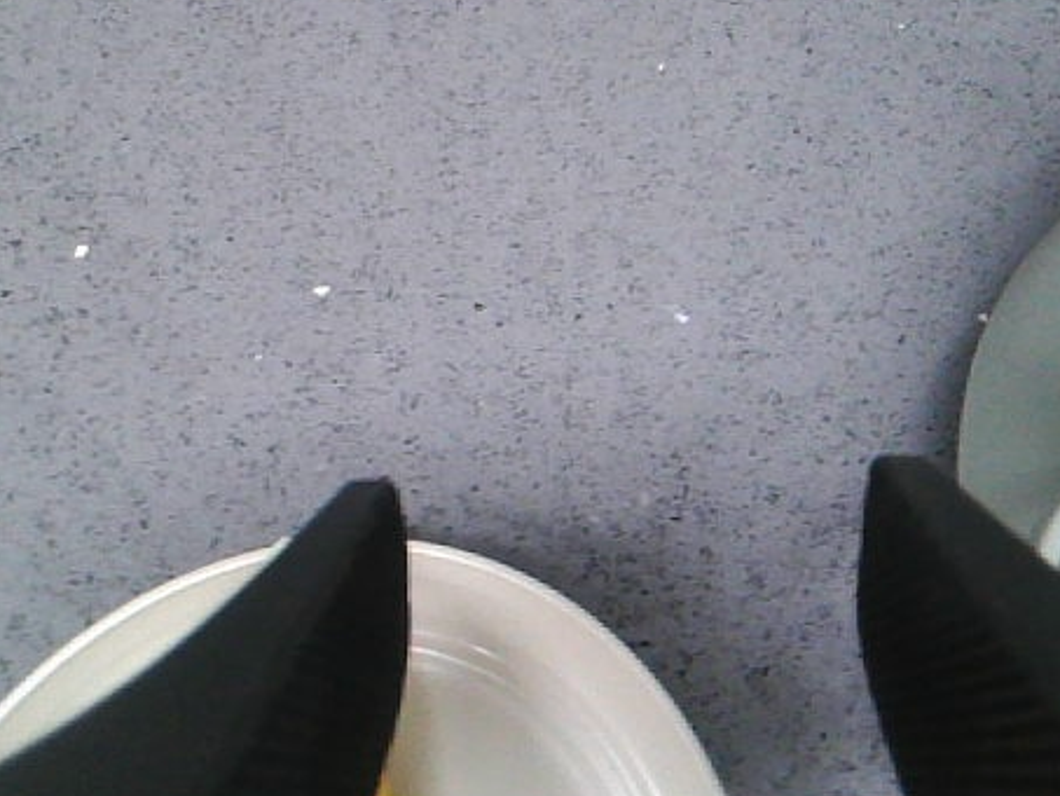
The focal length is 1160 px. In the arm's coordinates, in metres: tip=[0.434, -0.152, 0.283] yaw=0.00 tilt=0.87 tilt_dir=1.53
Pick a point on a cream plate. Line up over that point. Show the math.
Cream plate: at (544, 748)
Going straight down, the gripper lands at: (563, 744)
Gap right in the picture ≈ -0.005 m
Gap up in the picture ≈ 0.000 m
Picture right, in the arm's axes = (cos(yaw), sin(yaw)) = (cos(0.00), sin(0.00)) = (1.000, 0.000)
Picture up, in the arm's axes = (-sin(yaw), cos(yaw)) = (0.000, 1.000)
Move = gap right × picture right + gap up × picture up = -0.005 × (1.000, 0.000) + 0.000 × (0.000, 1.000) = (-0.005, 0.000) m
New position = tip + move = (0.434, -0.152) + (-0.005, 0.000) = (0.429, -0.152) m
Distance to move = √((-0.005)² + 0.000²) = 0.005 m
Lined up already (within 0.02 m)? 0.005 < 0.02, so yes
